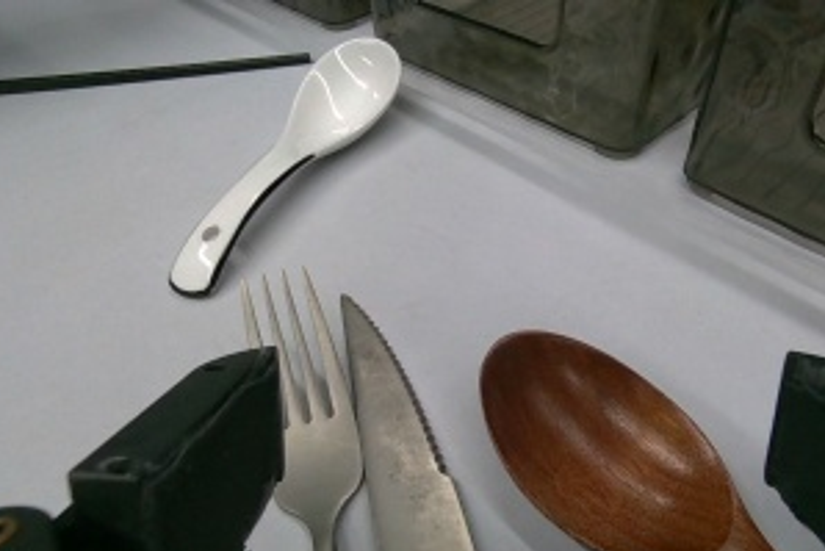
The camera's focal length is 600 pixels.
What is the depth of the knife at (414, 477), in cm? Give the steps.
Physical span ≈ 1.8 cm
Opposite edges: (369, 485), (443, 472)
Apparent span = √((443 - 369)² + (485 - 472)²) = 75 px
Depth = focal length · physical span / apparent span = 600 · 1.8 / 75 = 14.4 cm
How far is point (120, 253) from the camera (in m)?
0.21
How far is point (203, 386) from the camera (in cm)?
7.5
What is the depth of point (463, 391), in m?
0.16
